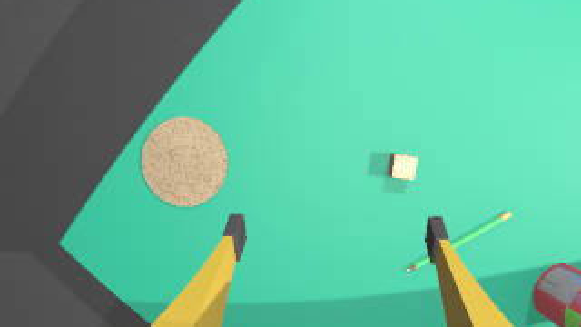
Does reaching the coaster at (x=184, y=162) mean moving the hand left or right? left
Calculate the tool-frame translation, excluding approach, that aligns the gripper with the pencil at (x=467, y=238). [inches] 5.3 inches to the right, then 7.2 inches down
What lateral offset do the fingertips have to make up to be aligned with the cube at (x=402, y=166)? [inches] 2.4 inches to the right
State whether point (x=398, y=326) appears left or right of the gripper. right
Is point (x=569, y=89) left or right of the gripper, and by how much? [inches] 10.3 inches to the right
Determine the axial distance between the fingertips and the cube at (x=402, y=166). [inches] about 9.4 inches
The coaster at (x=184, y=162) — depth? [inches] about 17.3 inches
